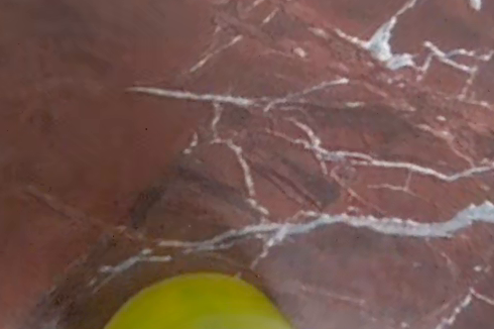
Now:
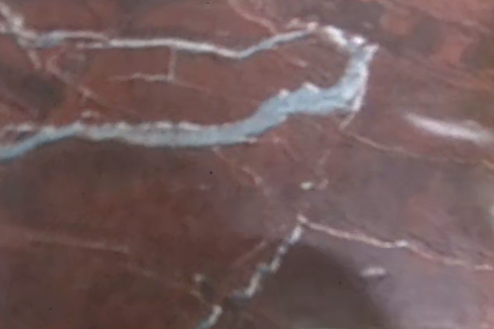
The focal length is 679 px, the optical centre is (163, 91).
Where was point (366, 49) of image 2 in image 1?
out of view
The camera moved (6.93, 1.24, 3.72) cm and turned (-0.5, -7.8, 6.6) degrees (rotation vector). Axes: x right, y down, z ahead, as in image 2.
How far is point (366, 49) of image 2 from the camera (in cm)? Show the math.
Match in image 1: out of view, so can't triangulate
Depth by eye ≈ 9.7 cm
